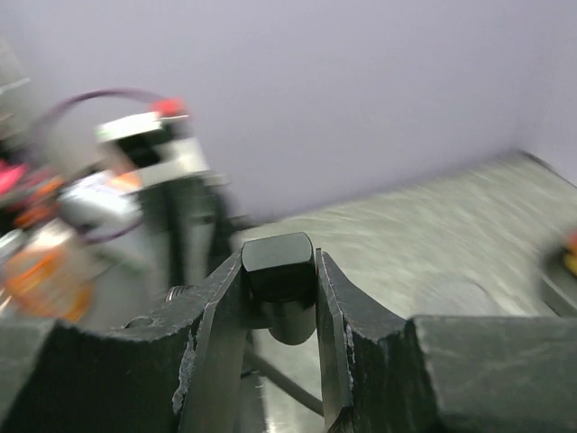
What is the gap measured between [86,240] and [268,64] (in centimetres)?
44.5

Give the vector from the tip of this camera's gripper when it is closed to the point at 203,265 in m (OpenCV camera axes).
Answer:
(-0.067, 0.021, 0.128)

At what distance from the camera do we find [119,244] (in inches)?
22.28

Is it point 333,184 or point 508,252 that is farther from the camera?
point 333,184

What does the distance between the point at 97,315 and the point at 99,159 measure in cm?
31.5

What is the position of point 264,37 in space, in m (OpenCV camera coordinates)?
(-0.056, -0.320, 0.636)

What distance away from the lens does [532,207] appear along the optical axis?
73.8 cm

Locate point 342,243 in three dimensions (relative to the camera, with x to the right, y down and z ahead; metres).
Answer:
(0.099, 0.060, 0.751)

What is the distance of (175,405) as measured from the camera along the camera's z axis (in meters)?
0.065

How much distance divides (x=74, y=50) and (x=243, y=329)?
2.221ft

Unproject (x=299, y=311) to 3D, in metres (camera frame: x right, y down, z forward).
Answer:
(0.002, 0.037, 0.134)

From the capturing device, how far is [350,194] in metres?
0.876

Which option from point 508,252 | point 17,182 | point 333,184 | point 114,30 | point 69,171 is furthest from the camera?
point 17,182

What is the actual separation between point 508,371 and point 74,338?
0.043 meters

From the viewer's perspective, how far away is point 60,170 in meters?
0.681

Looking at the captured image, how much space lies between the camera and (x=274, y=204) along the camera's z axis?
85.4 centimetres

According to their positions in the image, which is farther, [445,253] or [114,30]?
[445,253]

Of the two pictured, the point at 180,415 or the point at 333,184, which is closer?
the point at 180,415

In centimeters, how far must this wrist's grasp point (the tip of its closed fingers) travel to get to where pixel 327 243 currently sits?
61.4

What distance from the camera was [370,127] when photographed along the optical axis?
2.554 feet

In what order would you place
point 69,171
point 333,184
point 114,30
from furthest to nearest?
point 333,184, point 69,171, point 114,30

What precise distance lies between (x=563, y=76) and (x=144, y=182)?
2.794 ft

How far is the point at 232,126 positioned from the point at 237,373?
658 mm

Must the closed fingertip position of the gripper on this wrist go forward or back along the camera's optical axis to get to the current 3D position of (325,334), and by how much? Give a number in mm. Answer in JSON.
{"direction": "back", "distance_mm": 53}

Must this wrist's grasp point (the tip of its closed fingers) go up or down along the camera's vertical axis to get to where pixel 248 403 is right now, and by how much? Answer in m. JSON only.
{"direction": "down", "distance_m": 0.262}

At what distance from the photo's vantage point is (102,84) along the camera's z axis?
0.638 meters

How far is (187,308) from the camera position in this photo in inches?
3.37
